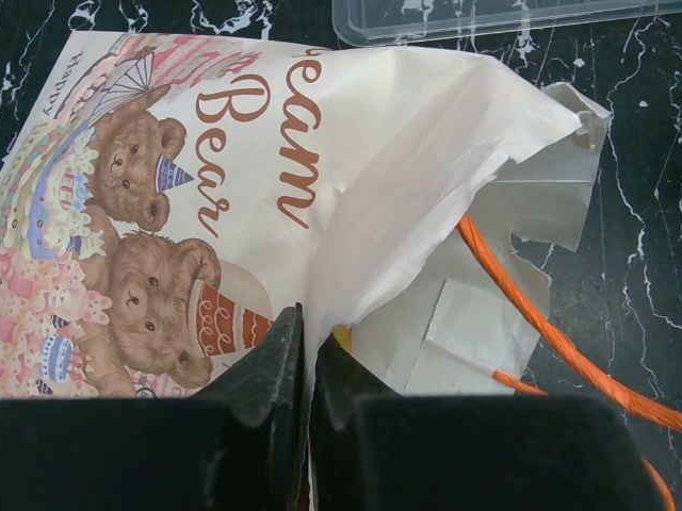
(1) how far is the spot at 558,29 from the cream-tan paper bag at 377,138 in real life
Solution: 27 cm
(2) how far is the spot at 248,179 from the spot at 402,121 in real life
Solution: 6 cm
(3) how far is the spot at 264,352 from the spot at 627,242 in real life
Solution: 27 cm
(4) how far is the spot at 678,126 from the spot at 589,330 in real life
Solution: 14 cm
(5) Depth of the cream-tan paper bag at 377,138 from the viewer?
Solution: 14 cm
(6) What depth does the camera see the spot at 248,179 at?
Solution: 16 cm
